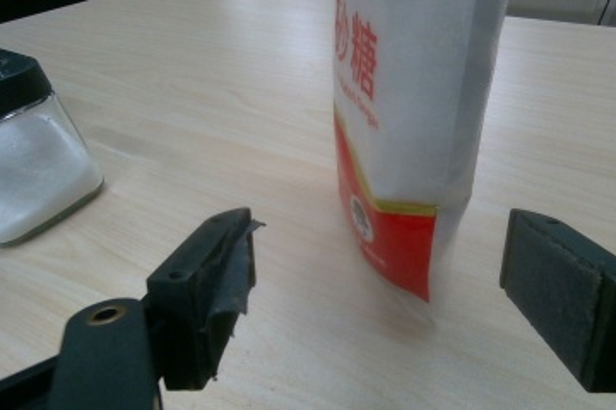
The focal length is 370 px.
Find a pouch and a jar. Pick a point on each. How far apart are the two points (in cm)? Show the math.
Pouch: pixel (401, 128), depth ≈ 11.4 cm
Jar: pixel (28, 161), depth ≈ 19.6 cm
Offset in the image plane ≈ 18.5 cm
Depth offset = 19.6 - 11.4 = 8.2 cm
Straight-line distance = √(offset in the image plane² + depth offset²) = √(18.5² + 8.2²) = 20.2 cm
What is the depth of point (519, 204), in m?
0.228
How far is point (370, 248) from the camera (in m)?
0.168
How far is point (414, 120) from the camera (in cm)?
10.8
